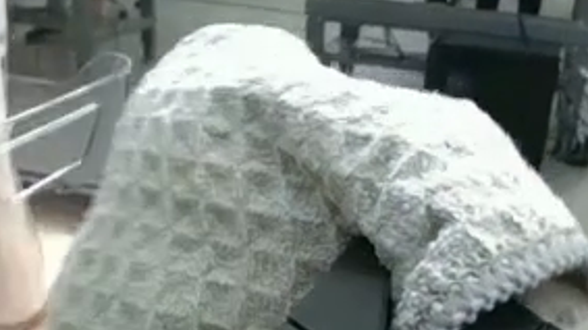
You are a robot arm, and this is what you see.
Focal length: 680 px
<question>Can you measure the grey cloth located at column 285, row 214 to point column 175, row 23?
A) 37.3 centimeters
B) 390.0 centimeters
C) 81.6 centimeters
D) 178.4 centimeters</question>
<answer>B) 390.0 centimeters</answer>
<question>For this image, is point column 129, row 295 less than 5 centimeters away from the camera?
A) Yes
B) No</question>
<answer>B) No</answer>
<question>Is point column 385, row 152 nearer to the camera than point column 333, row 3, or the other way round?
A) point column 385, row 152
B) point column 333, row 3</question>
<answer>A) point column 385, row 152</answer>
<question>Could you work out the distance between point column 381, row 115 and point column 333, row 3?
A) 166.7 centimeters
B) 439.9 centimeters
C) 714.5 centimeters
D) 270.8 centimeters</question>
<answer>D) 270.8 centimeters</answer>
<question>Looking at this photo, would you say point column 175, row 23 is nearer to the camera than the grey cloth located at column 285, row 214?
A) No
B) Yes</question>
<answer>A) No</answer>
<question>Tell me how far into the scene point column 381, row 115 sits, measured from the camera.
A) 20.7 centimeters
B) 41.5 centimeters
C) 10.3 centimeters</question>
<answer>C) 10.3 centimeters</answer>
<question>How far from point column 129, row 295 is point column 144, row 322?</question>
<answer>0.6 centimeters.</answer>
